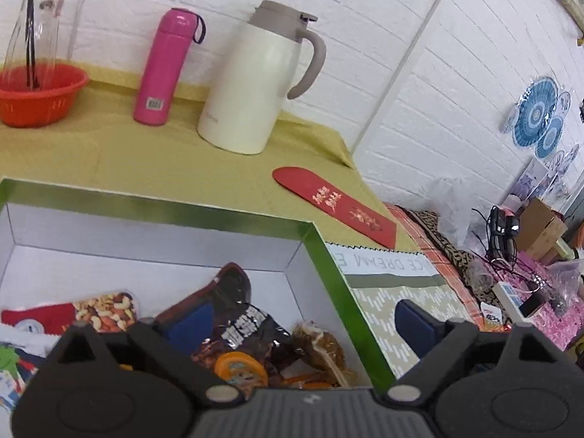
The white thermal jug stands 24.0 centimeters high.
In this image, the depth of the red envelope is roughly 50.6 centimeters.
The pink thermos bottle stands 18.8 centimeters high.
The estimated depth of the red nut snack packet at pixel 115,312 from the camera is 17.8 centimeters.
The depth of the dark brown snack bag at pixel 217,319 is 20.3 centimeters.
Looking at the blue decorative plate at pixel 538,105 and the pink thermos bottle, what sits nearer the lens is the pink thermos bottle.
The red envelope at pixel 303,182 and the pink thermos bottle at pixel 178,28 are 32.9 centimeters apart.
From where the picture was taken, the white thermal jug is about 45.5 centimeters away.
